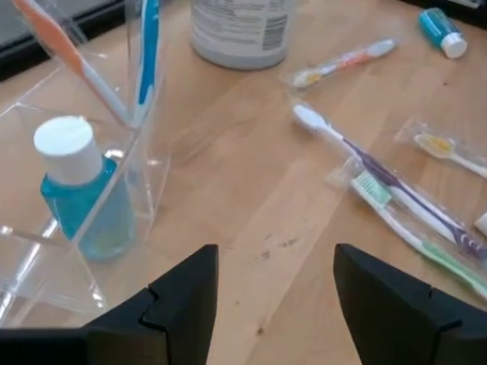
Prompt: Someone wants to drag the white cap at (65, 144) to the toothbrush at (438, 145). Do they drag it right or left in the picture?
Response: right

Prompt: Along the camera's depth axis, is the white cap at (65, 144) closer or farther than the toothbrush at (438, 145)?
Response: closer

